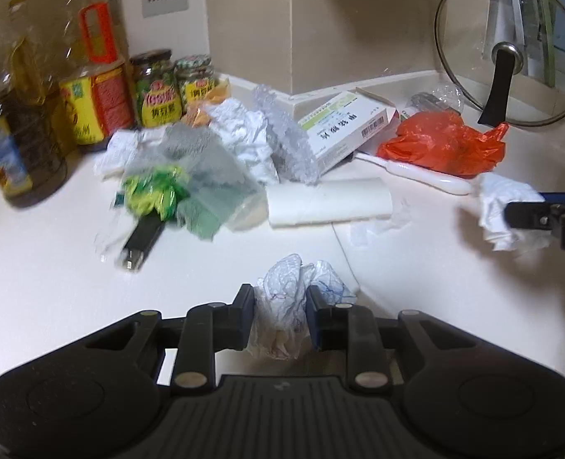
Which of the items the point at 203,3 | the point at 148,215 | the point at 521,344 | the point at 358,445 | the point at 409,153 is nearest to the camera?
the point at 358,445

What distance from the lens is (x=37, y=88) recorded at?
0.261 metres

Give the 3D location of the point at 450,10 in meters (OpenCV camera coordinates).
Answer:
(0.366, -0.469, 0.471)

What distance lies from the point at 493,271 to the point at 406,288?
92mm

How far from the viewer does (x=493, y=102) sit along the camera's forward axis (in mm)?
430

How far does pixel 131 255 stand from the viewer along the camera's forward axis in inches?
9.30

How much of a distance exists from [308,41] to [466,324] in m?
0.347

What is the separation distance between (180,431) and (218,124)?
0.254m

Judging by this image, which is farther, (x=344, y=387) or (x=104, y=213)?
(x=104, y=213)

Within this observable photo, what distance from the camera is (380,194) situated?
26.0 centimetres

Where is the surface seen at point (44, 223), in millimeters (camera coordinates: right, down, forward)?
(-274, -3, 278)

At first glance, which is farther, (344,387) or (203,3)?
(203,3)

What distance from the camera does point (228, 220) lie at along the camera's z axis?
0.275m

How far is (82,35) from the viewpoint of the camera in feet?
0.939

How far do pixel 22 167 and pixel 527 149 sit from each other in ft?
2.497

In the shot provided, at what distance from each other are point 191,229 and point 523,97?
0.667 metres

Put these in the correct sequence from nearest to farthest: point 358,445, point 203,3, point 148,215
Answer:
point 358,445, point 148,215, point 203,3

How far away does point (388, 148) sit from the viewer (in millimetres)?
316

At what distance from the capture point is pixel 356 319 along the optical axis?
9.4cm

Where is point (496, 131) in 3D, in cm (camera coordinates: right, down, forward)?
(25.4, -11.3, 29.0)

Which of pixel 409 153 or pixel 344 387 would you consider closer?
pixel 344 387

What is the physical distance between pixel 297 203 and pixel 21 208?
14.16 inches

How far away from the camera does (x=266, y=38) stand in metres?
0.345
